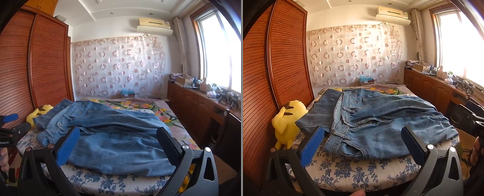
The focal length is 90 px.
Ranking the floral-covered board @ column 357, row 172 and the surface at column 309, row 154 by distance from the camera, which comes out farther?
the floral-covered board @ column 357, row 172

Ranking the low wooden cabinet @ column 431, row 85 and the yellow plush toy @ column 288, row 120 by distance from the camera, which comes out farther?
the low wooden cabinet

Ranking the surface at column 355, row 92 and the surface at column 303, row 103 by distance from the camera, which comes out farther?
the surface at column 303, row 103

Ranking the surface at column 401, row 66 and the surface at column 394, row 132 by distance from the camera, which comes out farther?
the surface at column 401, row 66

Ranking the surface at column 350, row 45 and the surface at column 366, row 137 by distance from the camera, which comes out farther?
the surface at column 350, row 45

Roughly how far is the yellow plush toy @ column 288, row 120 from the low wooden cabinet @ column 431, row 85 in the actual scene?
196.4 cm

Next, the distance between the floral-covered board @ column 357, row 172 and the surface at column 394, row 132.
17.0 cm

